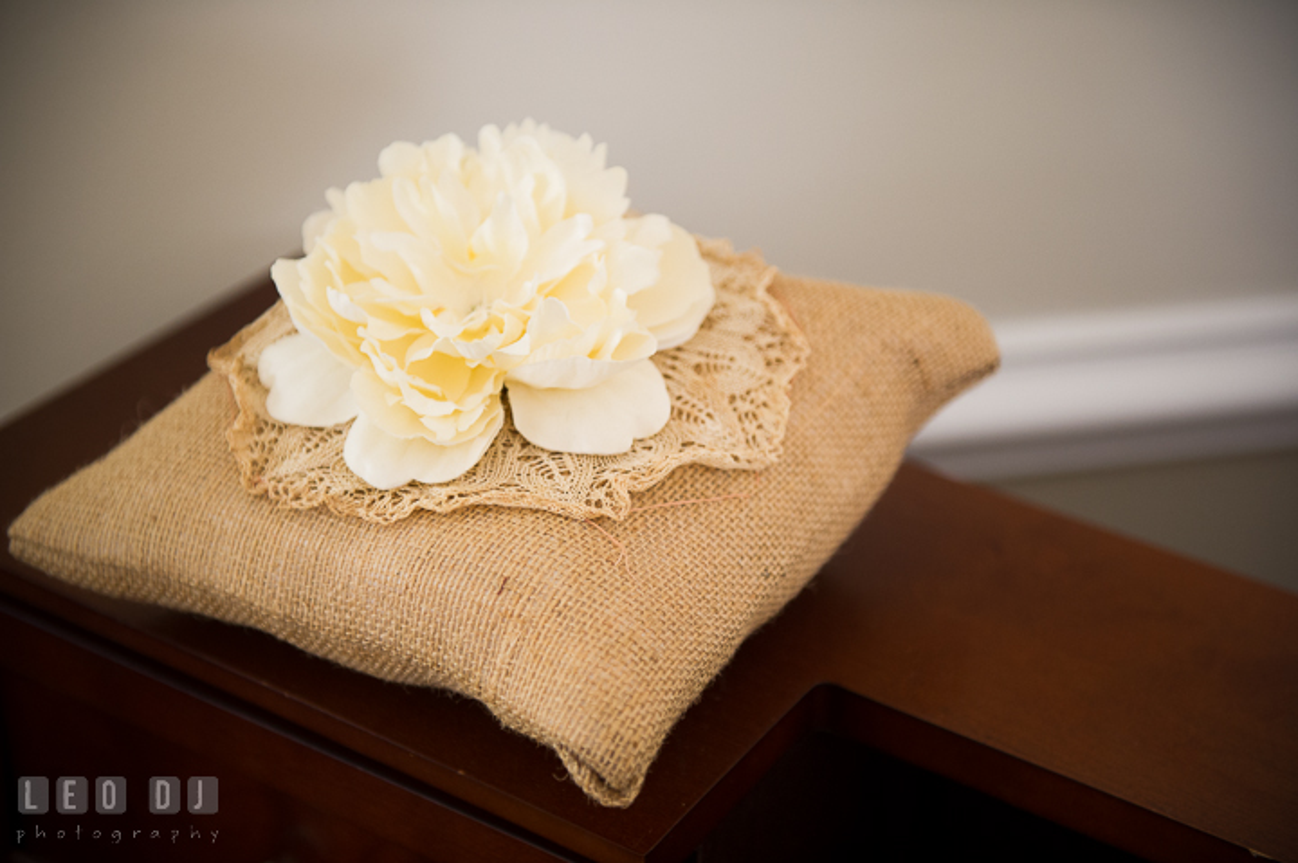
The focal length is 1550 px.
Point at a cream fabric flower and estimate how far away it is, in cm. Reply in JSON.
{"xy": [482, 305], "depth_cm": 40.6}
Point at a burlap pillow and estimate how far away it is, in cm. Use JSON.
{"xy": [529, 572], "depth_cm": 38.2}
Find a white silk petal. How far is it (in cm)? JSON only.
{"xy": [594, 413], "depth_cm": 40.2}
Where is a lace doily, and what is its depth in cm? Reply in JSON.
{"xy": [527, 472], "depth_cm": 40.0}
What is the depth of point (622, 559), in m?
0.39
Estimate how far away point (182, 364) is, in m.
0.56
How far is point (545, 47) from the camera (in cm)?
60.8
